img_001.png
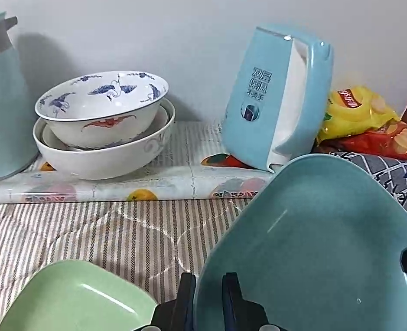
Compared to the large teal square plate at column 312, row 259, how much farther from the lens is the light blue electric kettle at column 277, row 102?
around 0.187 metres
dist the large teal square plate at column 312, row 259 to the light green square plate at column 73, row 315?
around 0.224 metres
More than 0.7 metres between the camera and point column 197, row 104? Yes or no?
no
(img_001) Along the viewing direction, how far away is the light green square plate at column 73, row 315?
around 0.208 metres
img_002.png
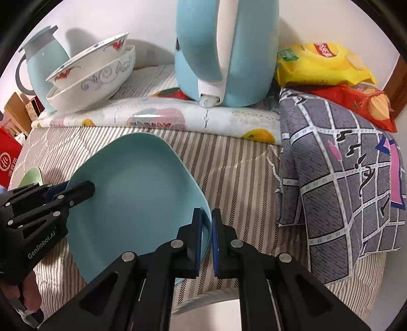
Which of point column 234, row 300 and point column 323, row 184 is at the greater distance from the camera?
point column 323, row 184
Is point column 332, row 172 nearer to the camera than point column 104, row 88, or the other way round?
point column 332, row 172
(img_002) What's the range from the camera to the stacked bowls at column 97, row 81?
around 0.154 metres
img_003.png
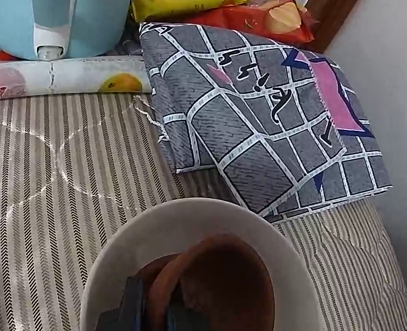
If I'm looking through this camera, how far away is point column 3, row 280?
around 0.135 metres
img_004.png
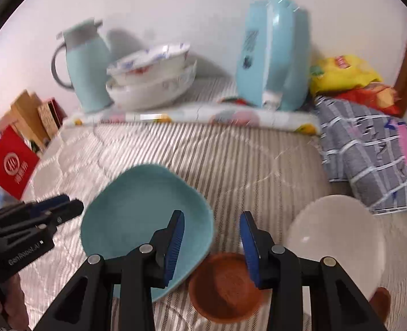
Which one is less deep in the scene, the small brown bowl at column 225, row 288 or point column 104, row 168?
the small brown bowl at column 225, row 288
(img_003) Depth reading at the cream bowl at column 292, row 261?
around 0.155 metres
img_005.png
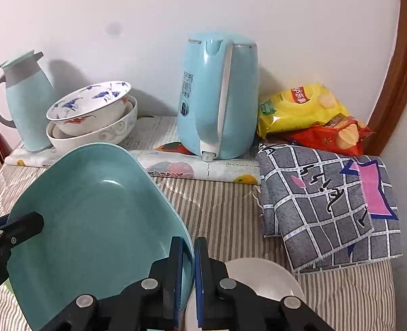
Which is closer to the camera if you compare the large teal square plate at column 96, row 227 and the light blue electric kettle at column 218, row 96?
the large teal square plate
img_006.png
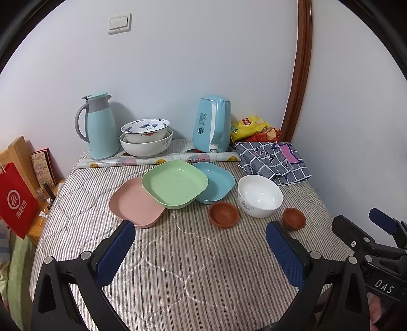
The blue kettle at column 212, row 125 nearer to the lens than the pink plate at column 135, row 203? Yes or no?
no
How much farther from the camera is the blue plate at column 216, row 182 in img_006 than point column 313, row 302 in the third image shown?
0.315 metres
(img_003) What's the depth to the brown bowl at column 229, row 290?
around 0.130 metres
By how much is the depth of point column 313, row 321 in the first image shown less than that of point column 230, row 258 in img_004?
0.032 metres
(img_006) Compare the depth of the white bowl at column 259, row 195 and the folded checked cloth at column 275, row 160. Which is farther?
the folded checked cloth
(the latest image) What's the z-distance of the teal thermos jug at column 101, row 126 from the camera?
around 0.440 metres
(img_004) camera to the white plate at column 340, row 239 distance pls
around 0.148 metres
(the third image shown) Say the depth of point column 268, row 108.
around 0.268 metres
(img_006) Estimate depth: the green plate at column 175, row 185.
around 0.397 metres
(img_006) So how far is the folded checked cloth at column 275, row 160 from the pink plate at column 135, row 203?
around 0.481 metres
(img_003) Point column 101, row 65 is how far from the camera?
around 0.238 metres
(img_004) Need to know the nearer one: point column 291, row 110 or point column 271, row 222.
point column 271, row 222
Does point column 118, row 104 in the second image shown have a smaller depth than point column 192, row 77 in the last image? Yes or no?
yes
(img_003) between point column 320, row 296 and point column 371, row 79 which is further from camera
point column 371, row 79
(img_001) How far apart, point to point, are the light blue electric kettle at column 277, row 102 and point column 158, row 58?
around 0.213 metres
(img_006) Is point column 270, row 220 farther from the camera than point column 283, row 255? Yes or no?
yes
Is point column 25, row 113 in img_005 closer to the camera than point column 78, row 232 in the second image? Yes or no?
no
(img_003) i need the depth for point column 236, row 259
around 0.128 metres
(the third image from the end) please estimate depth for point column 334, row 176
around 0.200 metres
